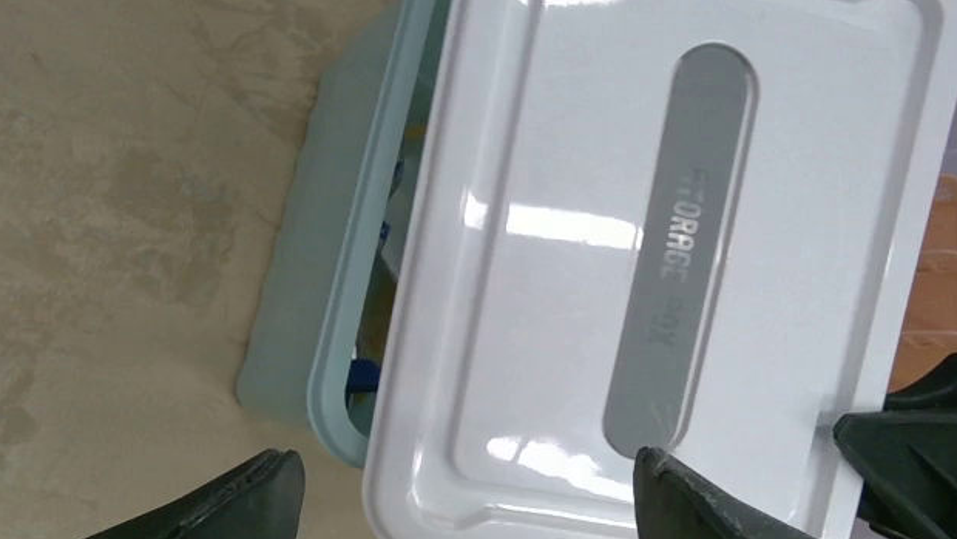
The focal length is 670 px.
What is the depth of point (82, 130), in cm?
34.7
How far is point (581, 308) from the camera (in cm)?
25.9
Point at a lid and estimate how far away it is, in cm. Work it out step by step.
Location: (689, 127)
Endpoints: (414, 217), (904, 308)
Span in pixels = √((904 - 414)² + (308 - 217)²) = 498 px
True span ≈ 20.6 cm
Distance = focal length × true span / span in pixels = 670 × 20.6 / 498 = 27.7 cm
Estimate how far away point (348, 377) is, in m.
0.304
